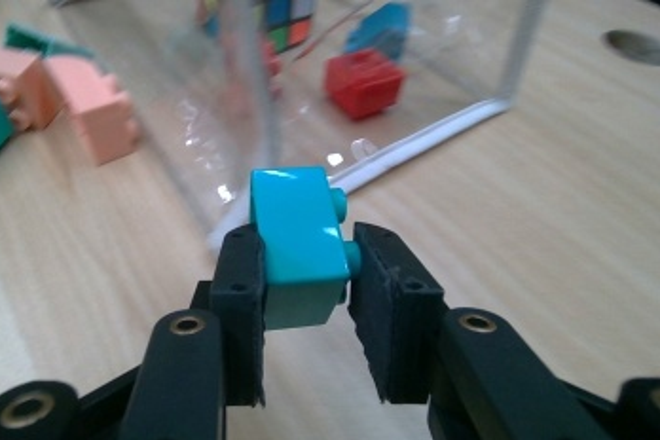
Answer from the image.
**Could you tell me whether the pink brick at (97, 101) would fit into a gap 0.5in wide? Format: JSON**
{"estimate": false}

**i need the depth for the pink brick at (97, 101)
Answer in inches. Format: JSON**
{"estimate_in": 7.1}

